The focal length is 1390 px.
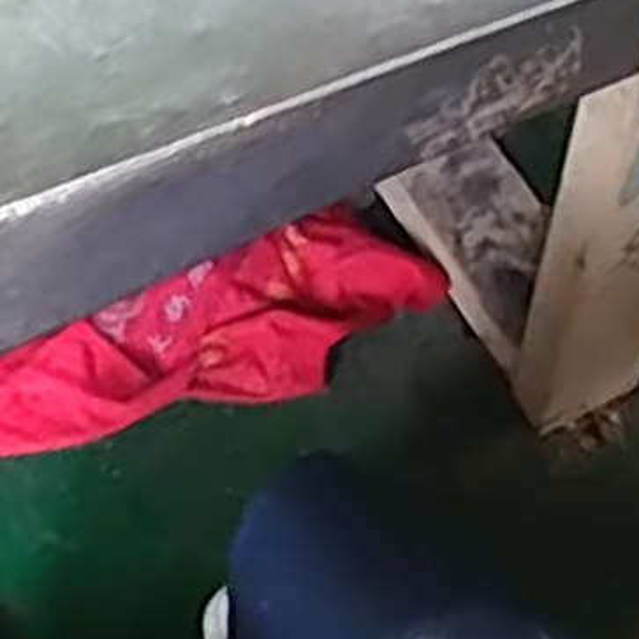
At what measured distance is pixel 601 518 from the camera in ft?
3.639

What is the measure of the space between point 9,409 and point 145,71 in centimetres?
75.0

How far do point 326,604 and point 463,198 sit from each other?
2.125 ft

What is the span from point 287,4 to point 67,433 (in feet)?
2.424

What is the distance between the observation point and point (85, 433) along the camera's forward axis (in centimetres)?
115.3

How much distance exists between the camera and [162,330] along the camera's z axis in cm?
118.4

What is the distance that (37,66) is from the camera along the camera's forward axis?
1.515ft

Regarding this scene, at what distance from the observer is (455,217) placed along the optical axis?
3.831ft

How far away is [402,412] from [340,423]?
51 millimetres

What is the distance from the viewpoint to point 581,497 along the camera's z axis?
112.0cm

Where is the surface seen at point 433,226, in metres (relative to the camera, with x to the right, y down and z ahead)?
(0.097, -0.079, 1.174)

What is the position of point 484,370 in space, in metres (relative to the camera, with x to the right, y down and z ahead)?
(0.137, 0.042, 1.158)

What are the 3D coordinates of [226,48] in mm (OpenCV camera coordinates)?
(-31, -91, 462)

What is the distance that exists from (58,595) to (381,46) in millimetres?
741

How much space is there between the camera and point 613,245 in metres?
0.915

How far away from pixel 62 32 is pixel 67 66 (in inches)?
0.60

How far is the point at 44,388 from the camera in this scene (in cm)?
117.0

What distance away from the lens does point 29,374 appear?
1.173m

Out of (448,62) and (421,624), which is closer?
(448,62)
